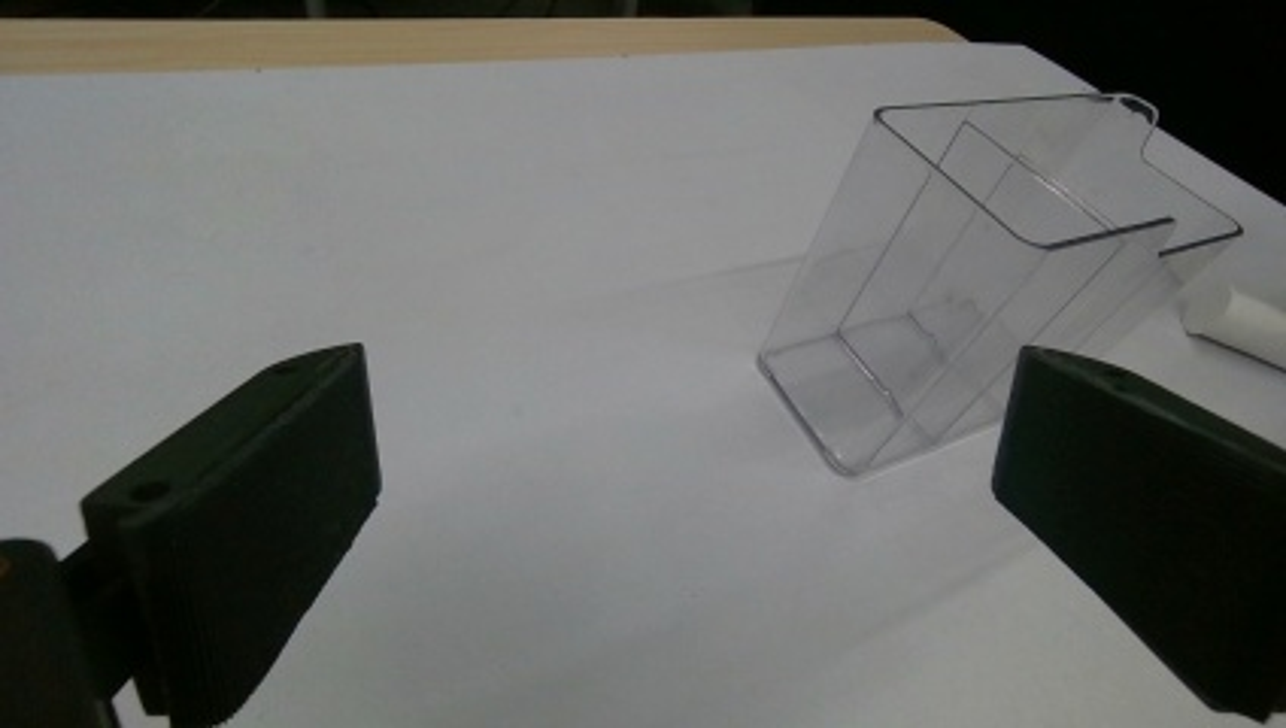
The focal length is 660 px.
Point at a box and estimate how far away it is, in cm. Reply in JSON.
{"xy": [984, 323], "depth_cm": 16.8}
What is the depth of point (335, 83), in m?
0.315
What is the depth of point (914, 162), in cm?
16.9
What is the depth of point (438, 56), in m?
0.389
